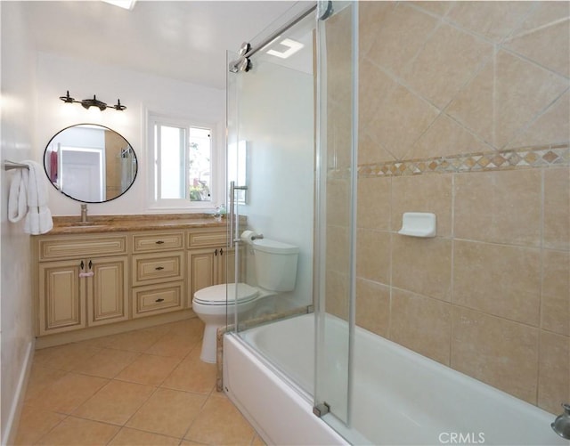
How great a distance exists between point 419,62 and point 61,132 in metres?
2.79

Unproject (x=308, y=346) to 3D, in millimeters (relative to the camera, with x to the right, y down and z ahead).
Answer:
(107, 560, 1467)

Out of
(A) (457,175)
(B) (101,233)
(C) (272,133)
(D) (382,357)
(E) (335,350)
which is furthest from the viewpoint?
(B) (101,233)

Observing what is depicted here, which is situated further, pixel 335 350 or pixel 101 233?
pixel 101 233

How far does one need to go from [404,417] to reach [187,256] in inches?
79.6

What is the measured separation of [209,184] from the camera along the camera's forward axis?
3506mm

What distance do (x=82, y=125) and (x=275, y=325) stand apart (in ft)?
7.94

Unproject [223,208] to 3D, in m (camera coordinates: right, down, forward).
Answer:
(-0.63, -0.15, 3.32)

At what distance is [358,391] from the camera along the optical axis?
1557mm

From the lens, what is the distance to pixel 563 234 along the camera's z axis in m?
1.09

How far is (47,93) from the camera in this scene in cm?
264

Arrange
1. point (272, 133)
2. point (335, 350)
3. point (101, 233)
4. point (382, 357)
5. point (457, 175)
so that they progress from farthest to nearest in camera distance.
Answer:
point (101, 233) → point (272, 133) → point (382, 357) → point (457, 175) → point (335, 350)

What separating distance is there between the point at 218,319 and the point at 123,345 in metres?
0.85

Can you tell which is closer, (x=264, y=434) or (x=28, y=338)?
(x=264, y=434)

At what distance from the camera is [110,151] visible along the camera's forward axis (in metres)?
2.91

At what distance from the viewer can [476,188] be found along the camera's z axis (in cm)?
133

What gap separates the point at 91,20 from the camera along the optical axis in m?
2.15

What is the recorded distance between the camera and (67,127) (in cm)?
275

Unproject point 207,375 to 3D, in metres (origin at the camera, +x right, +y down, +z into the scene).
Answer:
(-0.48, 0.94, 2.00)

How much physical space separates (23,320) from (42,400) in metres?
0.44

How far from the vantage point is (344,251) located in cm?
106

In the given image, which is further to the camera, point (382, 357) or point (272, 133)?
point (272, 133)

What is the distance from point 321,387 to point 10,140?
165cm
